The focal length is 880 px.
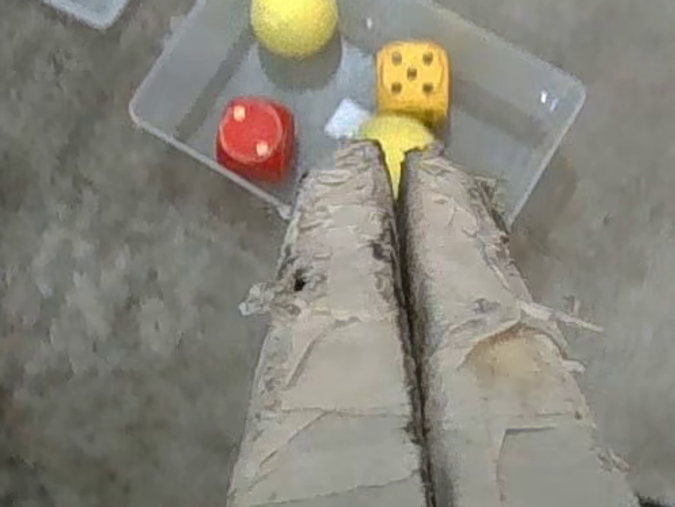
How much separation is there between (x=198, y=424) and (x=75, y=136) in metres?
0.241

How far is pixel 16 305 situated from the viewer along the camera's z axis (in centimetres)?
65.5

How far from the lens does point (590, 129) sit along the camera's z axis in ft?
2.136

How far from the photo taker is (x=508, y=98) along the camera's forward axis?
638mm

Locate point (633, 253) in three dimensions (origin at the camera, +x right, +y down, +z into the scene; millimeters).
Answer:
(212, 0, 635)

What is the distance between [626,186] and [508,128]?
95mm

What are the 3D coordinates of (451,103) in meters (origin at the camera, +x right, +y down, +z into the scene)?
(0.084, -0.112, 0.653)

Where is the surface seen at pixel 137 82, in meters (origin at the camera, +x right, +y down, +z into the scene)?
(-0.159, -0.135, 0.682)

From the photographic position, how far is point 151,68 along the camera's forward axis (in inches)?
26.38

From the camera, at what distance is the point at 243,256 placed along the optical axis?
2.137ft

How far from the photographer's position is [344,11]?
0.648 metres

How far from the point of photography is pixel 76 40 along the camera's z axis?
687 millimetres

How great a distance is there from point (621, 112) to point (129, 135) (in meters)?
0.372

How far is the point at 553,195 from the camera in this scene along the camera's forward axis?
0.645 m

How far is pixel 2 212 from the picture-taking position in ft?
2.187
